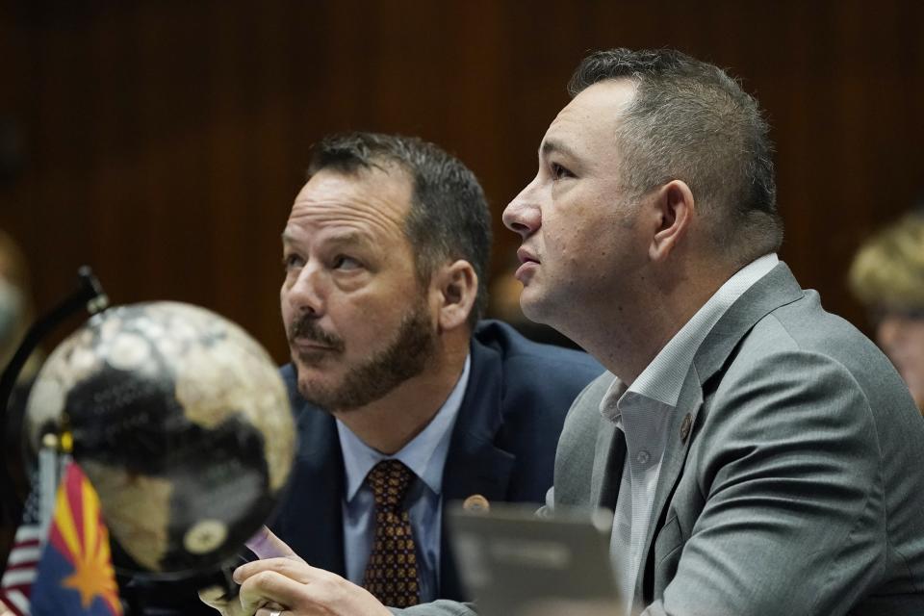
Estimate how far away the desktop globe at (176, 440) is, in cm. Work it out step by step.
Opposite edges: (160, 301), (160, 578)
Real size ≈ 23.2 cm
Size in the image = 578 - 301 = 277 px
Focal length ≈ 5990 px
Distance from the camera = focal length · real size / size in the image = 5990 · 23.2 / 277 = 501.7 cm
